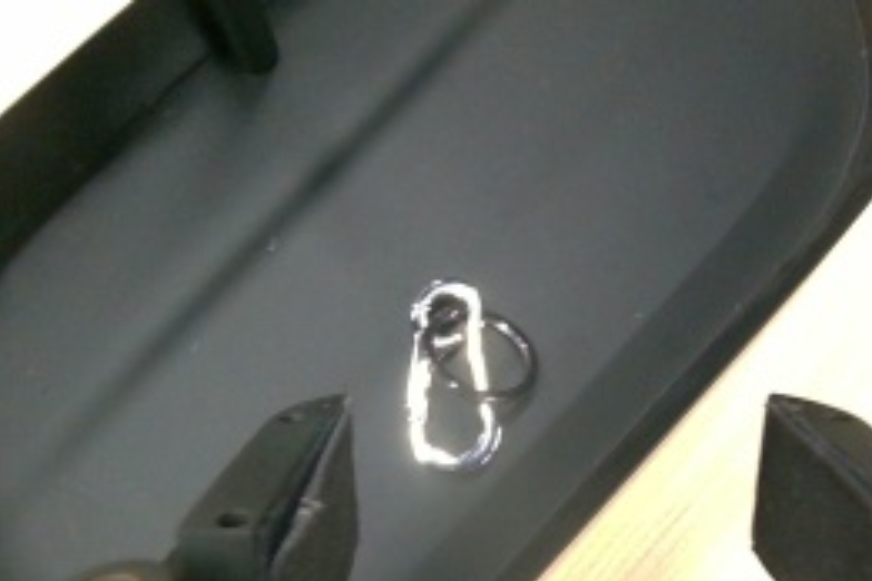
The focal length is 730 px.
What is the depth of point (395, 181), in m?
0.193
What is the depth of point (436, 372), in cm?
18.8
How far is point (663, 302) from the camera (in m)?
0.194
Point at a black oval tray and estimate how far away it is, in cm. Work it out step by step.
Position in the image: (152, 272)
Edge pixels: (91, 40), (603, 500)
Apparent span = √((603 - 91)² + (500 - 40)²) = 688 px
Actual span ≈ 16.3 cm
Distance from the camera = focal length · actual span / apparent span = 730 · 16.3 / 688 = 17.3 cm
